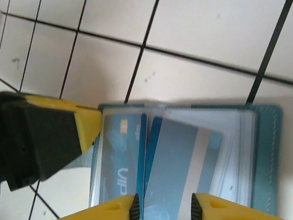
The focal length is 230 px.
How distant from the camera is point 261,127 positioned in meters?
0.130

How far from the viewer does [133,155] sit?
0.176 m

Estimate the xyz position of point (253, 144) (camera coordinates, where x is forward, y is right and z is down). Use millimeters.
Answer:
(127, 62, 20)

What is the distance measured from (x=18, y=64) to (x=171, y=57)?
0.859 ft

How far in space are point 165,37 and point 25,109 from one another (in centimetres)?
11.5

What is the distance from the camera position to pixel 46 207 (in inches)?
10.57

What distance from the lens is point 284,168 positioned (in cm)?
12.4

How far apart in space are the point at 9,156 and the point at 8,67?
25.2cm

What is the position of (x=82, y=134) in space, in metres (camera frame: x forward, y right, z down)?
(0.186, -0.051, 0.020)

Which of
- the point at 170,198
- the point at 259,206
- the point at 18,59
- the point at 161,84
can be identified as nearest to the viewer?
the point at 259,206

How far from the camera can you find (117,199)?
83 millimetres

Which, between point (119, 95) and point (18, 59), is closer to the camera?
point (119, 95)

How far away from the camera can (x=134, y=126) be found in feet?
0.586

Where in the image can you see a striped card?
[178,160]

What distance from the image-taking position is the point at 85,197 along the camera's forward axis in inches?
8.91

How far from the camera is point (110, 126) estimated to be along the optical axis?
19.8 centimetres

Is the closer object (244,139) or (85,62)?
(244,139)

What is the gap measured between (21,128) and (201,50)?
13.5cm
